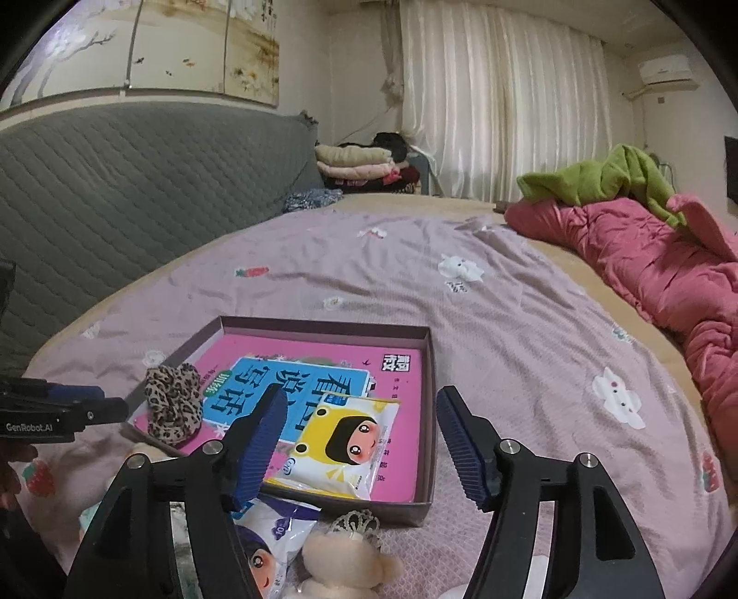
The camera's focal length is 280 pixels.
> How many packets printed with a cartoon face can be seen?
Two
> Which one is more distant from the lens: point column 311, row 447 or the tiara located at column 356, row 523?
Point column 311, row 447.
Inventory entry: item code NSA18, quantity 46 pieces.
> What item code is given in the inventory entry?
NSA18
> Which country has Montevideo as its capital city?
Uruguay
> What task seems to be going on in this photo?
Small items are being sorted into or out of a shallow box on a bed using grippers.
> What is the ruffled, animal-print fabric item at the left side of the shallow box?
It is a leopard-print hair scrunchie.
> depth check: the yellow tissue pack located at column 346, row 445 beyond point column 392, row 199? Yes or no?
No.
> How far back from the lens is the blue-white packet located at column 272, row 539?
4.9 in.
